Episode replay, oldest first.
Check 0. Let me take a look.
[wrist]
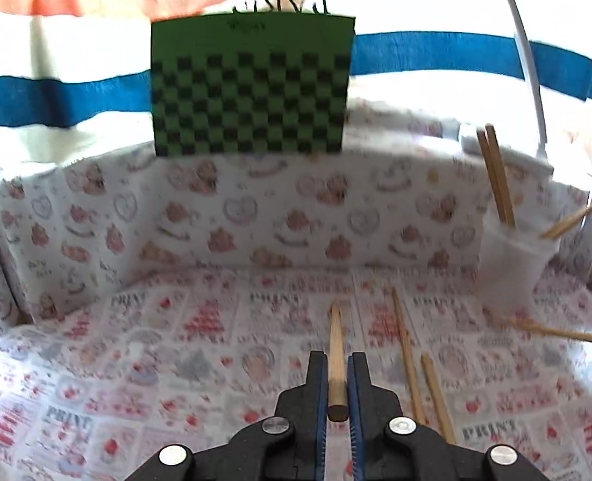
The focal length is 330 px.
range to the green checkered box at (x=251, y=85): 0.258m
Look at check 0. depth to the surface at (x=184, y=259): 0.369m
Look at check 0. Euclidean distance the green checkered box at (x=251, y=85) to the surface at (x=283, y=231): 0.160m
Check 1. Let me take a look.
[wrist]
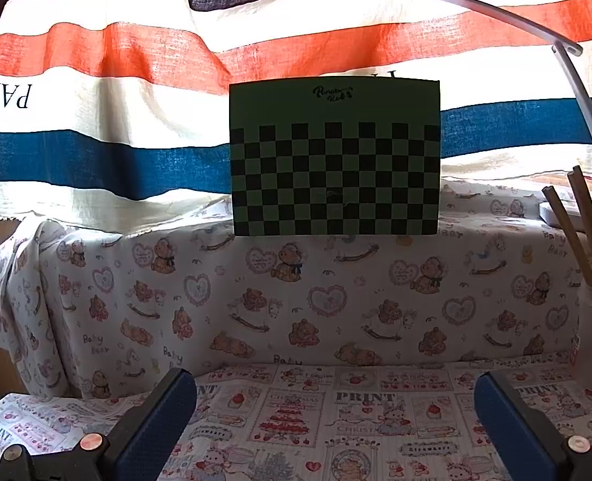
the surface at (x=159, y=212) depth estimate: 0.350m
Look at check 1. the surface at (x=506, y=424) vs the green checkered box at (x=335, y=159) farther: The green checkered box at (x=335, y=159)
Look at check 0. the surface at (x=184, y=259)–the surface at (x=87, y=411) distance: 0.203m
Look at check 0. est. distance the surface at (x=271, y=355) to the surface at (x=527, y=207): 0.358m
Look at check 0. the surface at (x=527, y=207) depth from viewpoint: 0.348m
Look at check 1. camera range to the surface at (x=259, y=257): 0.307m
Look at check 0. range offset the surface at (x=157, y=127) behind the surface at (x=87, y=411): 0.062m
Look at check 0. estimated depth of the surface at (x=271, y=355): 0.271m
